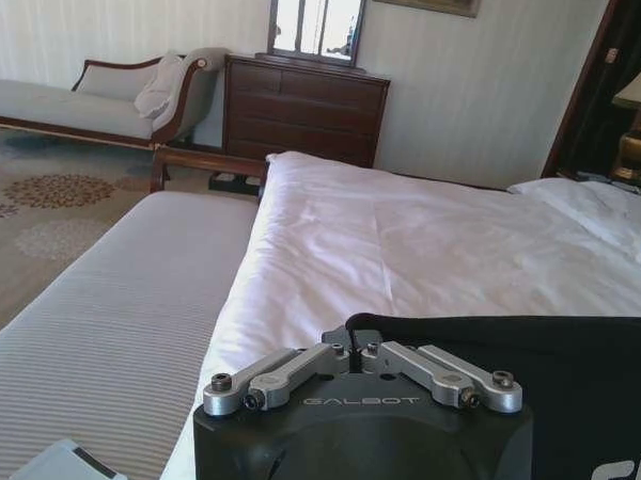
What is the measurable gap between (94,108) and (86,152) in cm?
45.8

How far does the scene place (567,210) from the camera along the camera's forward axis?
1591 millimetres

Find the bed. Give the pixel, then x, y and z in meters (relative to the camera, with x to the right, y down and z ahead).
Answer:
(408, 246), at (0.230, 0.018, 1.101)

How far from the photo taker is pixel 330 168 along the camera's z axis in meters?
1.600

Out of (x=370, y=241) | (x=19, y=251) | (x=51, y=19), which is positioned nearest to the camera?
(x=370, y=241)

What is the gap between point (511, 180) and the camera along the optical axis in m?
3.745

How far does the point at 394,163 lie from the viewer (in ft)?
12.132

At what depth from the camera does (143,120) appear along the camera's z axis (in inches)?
113.99

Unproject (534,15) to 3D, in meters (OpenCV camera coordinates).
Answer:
(1.640, -1.724, 3.188)

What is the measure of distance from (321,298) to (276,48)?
9.642 ft

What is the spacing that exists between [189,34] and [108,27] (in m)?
0.620

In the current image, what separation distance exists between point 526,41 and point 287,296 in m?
3.395

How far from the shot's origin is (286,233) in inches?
43.64

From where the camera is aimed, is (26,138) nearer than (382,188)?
No

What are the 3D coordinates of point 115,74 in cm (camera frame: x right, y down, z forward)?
(-160.4, -130.3, 329.9)

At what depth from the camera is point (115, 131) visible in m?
2.882

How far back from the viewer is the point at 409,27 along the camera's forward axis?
3236mm

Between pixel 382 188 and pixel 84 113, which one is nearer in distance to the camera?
pixel 382 188

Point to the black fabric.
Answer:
[559, 385]
